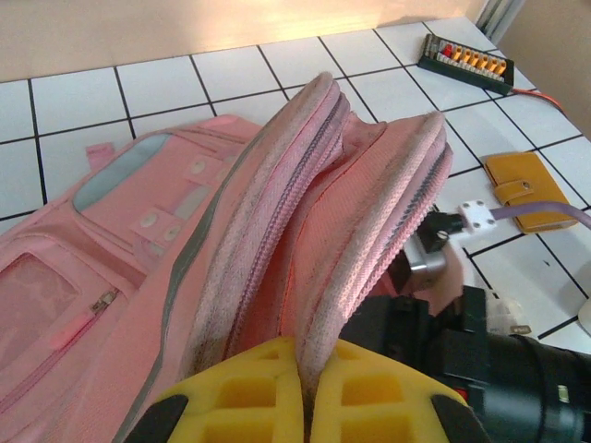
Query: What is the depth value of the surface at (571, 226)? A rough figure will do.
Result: 17 inches.
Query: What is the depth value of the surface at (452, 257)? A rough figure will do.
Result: 8 inches.
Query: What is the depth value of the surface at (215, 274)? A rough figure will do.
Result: 3 inches.
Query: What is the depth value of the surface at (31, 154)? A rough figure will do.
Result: 15 inches.
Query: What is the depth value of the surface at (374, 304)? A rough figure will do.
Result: 7 inches.
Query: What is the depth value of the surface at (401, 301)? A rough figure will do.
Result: 7 inches.
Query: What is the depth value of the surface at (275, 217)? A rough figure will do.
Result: 4 inches.
